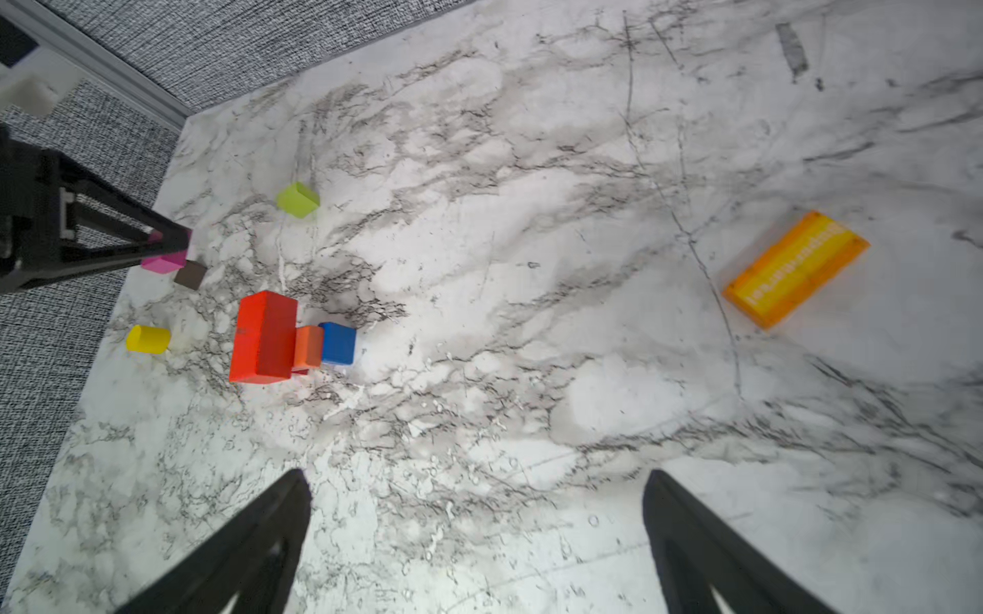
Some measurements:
Input: If a depth image from this camera shows near things brighter, would the long orange brick seen at <795, 269> appear brighter than the blue block seen at <338, 343>?
Output: yes
Input: To centre the orange block seen at <308, 347> in the photo, should the camera be panned left or right?
Output: left
Input: Should I advise someone starting from the blue block seen at <338, 343> to search to the right in the image for the long orange brick seen at <795, 269>?
Output: yes
Input: From the camera's view, the tall red block seen at <266, 338> is not on which side of the long orange brick seen at <795, 269>: left or right?
Output: right
Input: Seen from the camera, to align the gripper with the blue block seen at <338, 343>, should I move the gripper right or left?
Output: left
